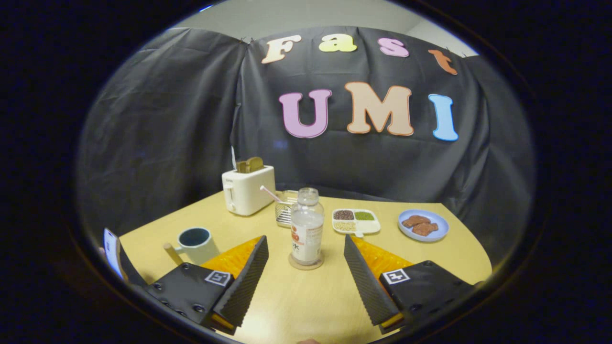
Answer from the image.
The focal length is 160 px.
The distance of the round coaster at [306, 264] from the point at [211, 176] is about 84.8 cm.
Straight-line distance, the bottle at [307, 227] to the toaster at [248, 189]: 31.9 cm.
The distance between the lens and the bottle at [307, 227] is 25.2 cm.
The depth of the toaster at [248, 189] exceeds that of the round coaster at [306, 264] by 20.2 cm.
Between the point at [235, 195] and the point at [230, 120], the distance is 74.1 cm.
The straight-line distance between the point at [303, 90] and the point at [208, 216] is 83.9 cm.
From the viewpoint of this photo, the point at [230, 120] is 91.8 cm away.
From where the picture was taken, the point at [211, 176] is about 84.4 cm away.
